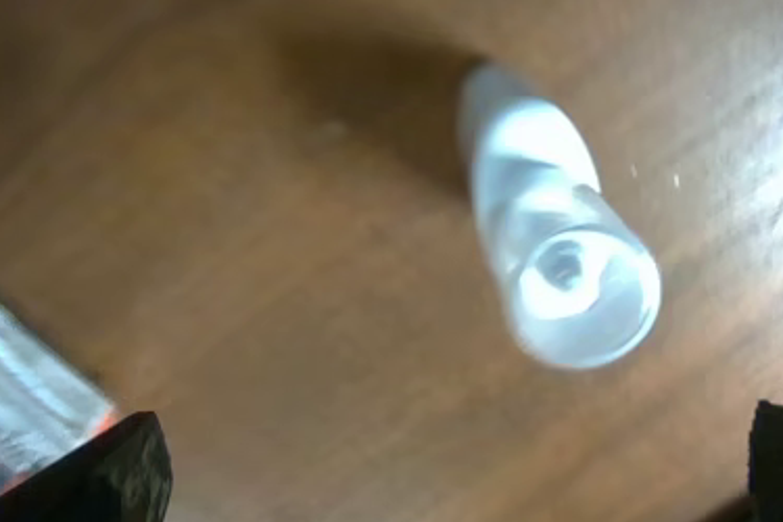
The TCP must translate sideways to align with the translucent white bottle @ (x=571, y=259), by 3.0 cm right.
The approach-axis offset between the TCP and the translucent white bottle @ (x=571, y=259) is 6.0 cm.
